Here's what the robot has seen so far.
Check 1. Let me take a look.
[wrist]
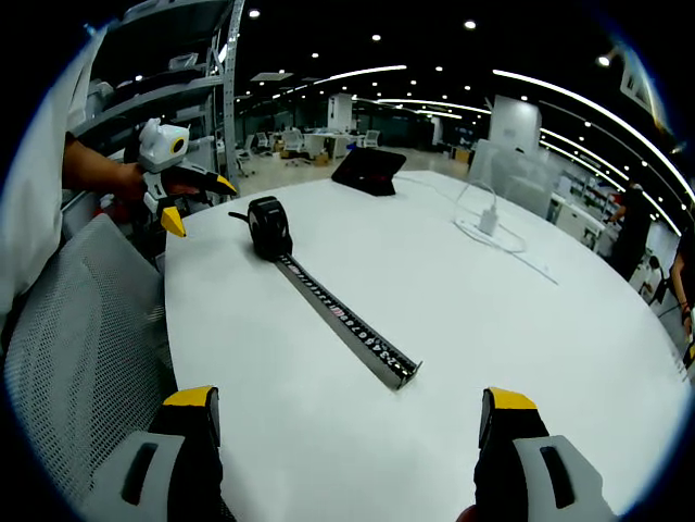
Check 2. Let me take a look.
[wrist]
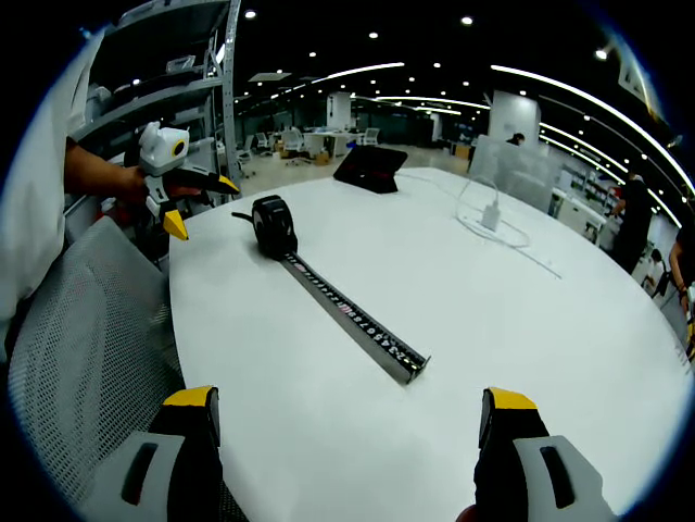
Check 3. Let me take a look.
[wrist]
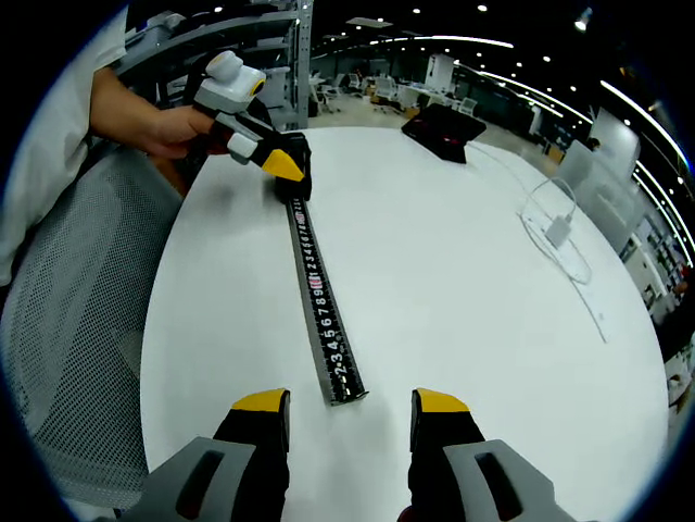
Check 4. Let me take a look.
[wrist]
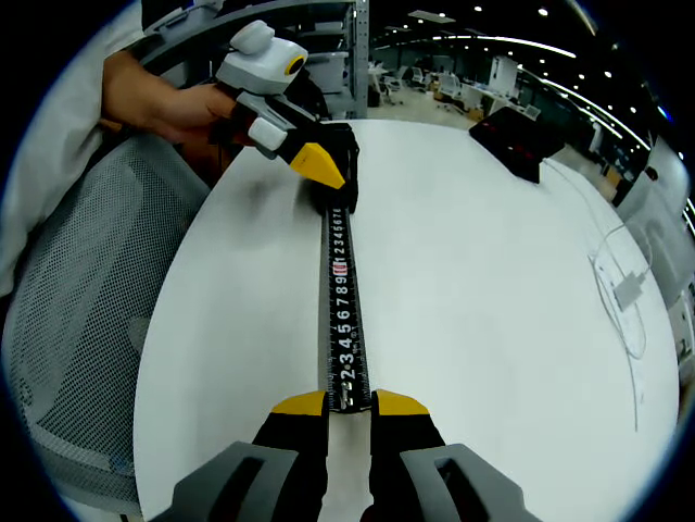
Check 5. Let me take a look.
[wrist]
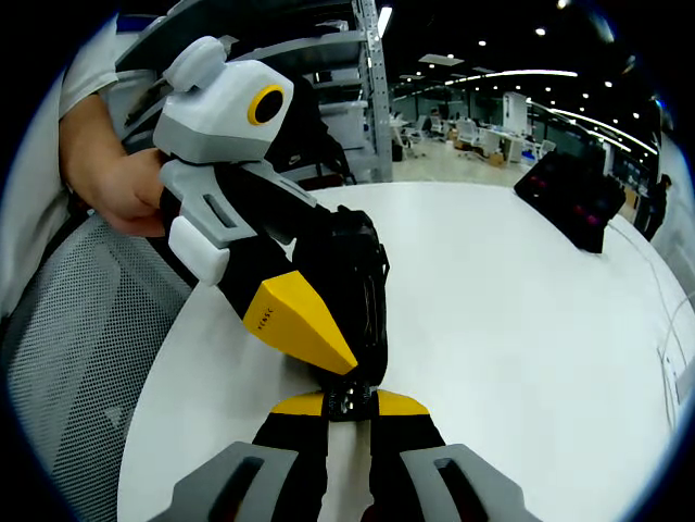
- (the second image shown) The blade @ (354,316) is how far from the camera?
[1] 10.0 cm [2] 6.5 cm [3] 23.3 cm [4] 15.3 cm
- 3
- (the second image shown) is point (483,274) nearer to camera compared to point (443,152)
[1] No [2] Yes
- 2
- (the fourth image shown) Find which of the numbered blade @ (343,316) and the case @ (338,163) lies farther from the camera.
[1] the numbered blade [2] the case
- 2
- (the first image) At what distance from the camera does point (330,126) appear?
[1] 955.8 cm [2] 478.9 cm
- 2
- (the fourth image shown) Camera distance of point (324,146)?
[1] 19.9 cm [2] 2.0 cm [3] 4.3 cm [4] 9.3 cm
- 1
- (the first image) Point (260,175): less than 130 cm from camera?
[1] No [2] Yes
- 1
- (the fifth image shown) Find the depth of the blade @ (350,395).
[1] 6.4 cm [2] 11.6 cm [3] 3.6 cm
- 2
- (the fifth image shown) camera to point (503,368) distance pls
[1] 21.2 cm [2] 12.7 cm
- 2
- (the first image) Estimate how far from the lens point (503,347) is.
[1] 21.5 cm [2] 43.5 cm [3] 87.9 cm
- 1
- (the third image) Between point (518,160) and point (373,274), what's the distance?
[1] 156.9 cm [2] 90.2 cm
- 2
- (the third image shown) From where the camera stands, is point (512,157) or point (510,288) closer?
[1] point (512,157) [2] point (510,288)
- 2
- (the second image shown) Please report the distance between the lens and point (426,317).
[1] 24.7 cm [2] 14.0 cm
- 1
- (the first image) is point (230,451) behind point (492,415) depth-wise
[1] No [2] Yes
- 2
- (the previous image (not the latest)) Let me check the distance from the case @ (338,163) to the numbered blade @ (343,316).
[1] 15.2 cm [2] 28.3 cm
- 1
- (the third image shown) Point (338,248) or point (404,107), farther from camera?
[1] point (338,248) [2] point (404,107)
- 2
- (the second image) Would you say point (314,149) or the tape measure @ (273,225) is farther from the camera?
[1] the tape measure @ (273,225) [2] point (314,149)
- 2
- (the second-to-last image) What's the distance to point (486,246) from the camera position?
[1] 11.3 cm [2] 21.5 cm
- 2
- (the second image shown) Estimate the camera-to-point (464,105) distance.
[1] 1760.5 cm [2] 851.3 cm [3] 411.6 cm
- 3
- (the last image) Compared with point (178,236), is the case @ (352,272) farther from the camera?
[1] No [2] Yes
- 2
